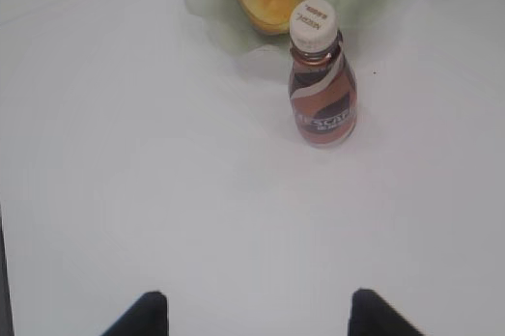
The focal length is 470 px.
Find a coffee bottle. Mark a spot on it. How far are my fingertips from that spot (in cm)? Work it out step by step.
Where the fingertips would meet: at (257, 324), depth ≈ 12.0 cm
Coffee bottle: at (322, 82), depth ≈ 35.9 cm
Forward = object depth − fingertip depth = 35.9 − 12.0 = 23.9 cm
Right of the fingertips ≈ 5.3 cm
Down from the fingertips ≈ -12.0 cm
Distance = √(forward² + right² + down²) = √(23.9² + 5.3² + (-12.0)²) = 27.3 cm
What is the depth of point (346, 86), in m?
0.376
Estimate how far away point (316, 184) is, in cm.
45.7
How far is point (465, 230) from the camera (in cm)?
41.7
